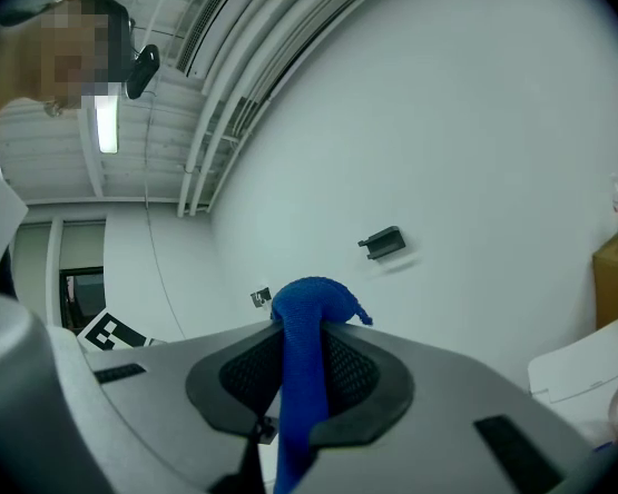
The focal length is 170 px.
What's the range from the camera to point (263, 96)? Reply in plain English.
That's 115.9 centimeters.
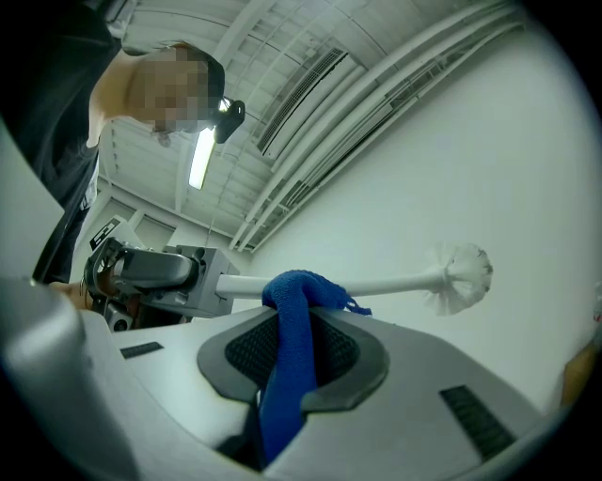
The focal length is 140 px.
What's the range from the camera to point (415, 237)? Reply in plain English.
That's 63.6 centimeters.
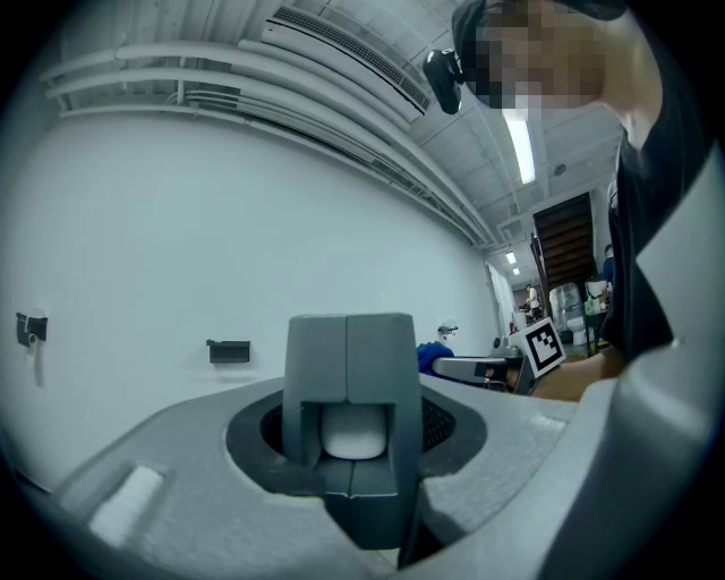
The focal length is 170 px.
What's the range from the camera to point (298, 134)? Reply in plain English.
That's 105.2 centimeters.
